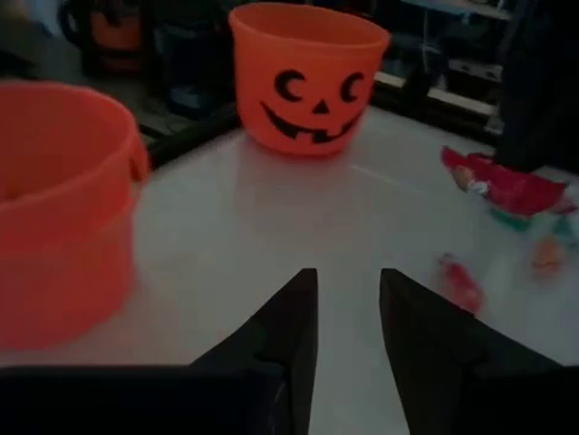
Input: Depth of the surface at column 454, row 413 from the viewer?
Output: Somewhere near 60 millimeters.
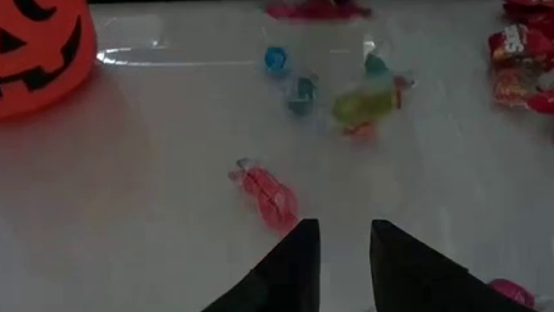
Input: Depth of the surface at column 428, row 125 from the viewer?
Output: Somewhere near 317 millimeters.
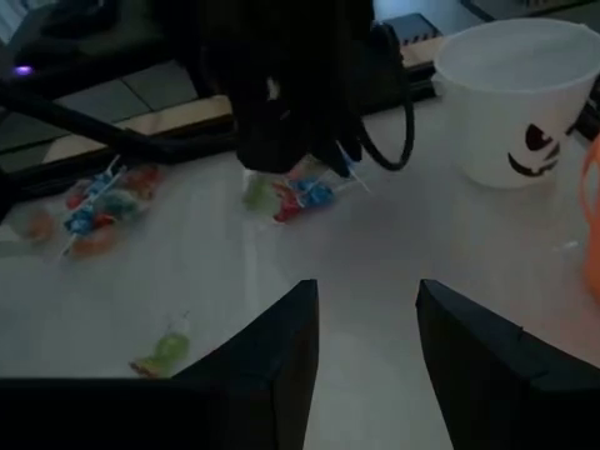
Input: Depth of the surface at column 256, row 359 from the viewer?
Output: Somewhere near 64 millimeters.
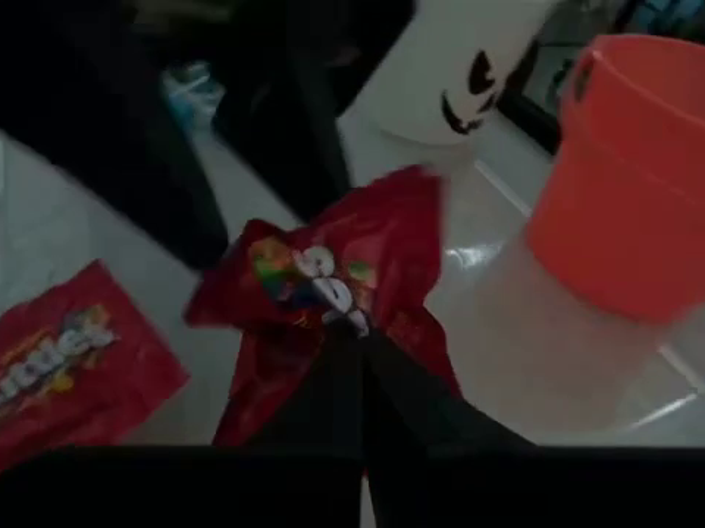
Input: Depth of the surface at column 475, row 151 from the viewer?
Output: Somewhere near 402 millimeters.
